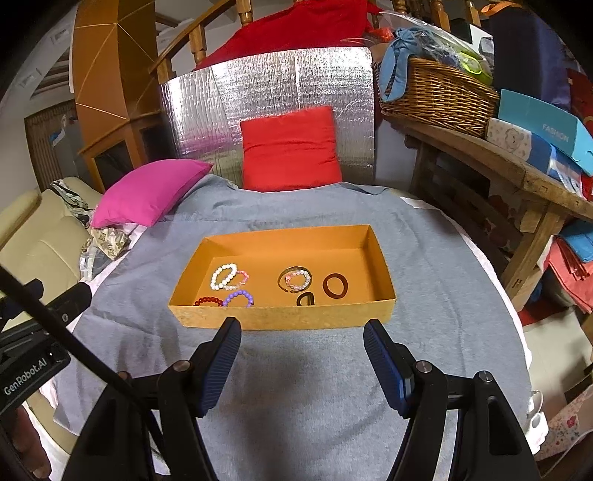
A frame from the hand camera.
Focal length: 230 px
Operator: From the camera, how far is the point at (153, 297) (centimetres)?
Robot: 43.6
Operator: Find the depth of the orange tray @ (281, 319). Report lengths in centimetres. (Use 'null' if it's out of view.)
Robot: 32.9
